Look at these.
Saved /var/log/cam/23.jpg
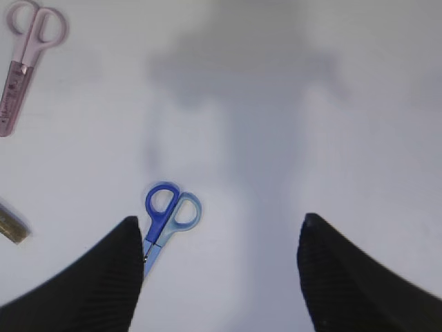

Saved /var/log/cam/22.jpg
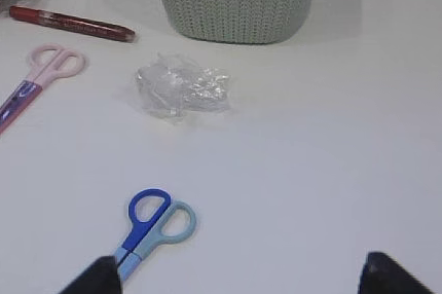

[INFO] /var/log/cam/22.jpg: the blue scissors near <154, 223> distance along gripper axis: 0.22 m
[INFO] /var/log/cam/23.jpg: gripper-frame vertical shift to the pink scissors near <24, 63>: 0.02 m up
